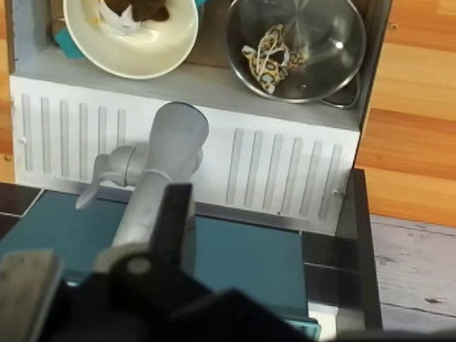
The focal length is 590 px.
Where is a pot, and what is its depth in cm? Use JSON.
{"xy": [133, 57], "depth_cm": 55.7}
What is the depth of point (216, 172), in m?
0.543
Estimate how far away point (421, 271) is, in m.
0.491
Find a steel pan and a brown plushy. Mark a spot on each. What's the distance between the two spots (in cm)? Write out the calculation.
Steel pan: at (325, 17), depth ~ 53.5 cm
Brown plushy: at (148, 2), depth ~ 53.4 cm
Gap in the image plane ~ 16.1 cm
Depth gap = 53.5 - 53.4 = 0.1 cm
Distance = sqrt(gap in the image plane**2 + depth gap**2) = sqrt(16.1**2 + 0.1**2) = 16.1 cm
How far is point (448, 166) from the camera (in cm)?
51.6
